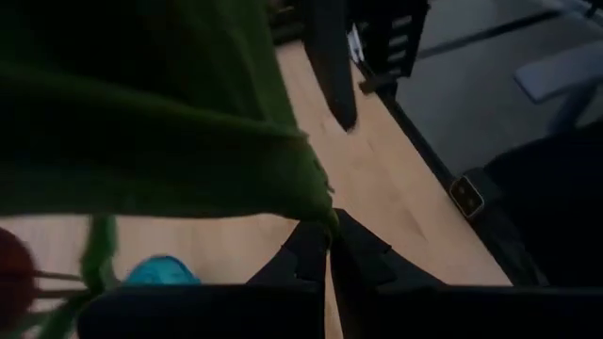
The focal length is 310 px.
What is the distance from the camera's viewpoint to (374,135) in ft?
1.520

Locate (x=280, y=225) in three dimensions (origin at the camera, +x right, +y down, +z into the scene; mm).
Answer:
(-31, 70, 403)

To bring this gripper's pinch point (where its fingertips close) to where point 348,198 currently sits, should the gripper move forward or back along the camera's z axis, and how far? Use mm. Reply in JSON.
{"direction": "forward", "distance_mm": 303}

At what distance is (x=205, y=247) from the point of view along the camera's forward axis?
399 mm

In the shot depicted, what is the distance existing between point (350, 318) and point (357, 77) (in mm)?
508

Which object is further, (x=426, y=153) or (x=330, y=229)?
(x=426, y=153)

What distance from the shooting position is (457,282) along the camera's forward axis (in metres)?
0.340

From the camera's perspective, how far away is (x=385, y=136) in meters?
0.460

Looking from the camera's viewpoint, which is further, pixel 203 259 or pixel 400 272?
pixel 203 259

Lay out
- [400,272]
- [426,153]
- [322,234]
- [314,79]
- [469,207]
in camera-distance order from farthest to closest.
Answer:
[314,79], [426,153], [469,207], [322,234], [400,272]

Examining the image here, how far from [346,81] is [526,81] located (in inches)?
29.30

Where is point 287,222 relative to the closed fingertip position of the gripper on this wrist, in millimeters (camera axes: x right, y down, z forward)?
(-31, 48, 294)

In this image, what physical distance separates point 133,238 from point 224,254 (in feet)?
0.450

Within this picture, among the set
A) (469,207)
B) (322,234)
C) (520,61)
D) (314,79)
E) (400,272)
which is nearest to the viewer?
(400,272)

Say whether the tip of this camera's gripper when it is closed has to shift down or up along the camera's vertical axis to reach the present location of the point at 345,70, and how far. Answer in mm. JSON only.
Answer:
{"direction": "up", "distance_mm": 65}

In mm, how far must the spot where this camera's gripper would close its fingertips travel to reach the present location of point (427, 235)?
304

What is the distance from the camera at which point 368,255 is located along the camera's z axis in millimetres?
71

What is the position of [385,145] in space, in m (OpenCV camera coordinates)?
(0.121, -0.039, 0.451)

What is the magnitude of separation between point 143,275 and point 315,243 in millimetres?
285

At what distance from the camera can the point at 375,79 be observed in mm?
523

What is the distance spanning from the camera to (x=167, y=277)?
29.6 cm

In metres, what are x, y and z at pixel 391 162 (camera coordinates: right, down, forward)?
(0.125, -0.014, 0.434)

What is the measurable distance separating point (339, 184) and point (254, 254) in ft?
0.485

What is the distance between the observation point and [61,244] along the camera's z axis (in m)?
0.427

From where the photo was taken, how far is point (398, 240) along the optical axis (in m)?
0.374

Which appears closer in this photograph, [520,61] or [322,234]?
[322,234]

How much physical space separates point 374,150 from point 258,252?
0.719 ft
